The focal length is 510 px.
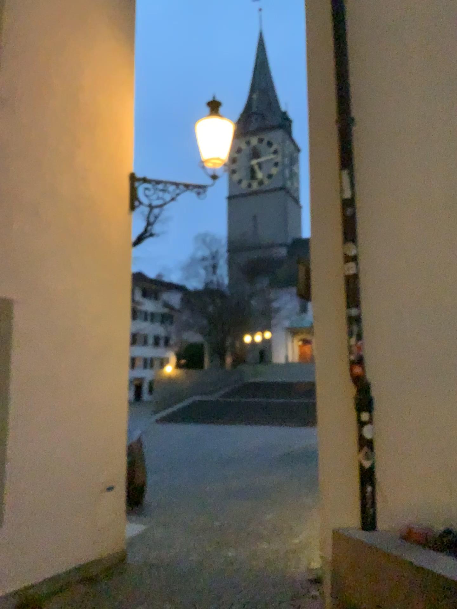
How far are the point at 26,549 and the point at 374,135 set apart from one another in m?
4.13

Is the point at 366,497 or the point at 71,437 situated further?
the point at 71,437

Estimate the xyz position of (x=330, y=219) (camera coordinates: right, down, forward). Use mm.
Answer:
(755, -578, 3762)

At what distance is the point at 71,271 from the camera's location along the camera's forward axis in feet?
15.5

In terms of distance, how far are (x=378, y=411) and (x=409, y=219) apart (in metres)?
1.37

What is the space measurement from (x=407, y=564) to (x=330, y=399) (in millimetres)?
1116

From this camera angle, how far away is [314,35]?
404 cm

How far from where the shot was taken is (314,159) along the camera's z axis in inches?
155

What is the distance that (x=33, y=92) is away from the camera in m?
4.34

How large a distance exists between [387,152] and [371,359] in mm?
1508

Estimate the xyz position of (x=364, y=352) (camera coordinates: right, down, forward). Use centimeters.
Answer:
(98, 39, 369)

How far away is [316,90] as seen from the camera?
13.1 feet

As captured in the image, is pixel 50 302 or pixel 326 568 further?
pixel 50 302

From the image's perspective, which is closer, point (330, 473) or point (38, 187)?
point (330, 473)

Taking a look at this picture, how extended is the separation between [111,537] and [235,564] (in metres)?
1.22

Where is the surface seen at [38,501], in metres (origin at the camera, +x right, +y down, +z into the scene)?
(-1.53, 1.64, 4.14)

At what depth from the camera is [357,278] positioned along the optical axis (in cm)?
377

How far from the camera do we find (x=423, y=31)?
3.76 metres

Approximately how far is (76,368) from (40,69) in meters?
2.65

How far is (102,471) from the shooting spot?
493 centimetres

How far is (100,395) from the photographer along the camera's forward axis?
4.99 metres
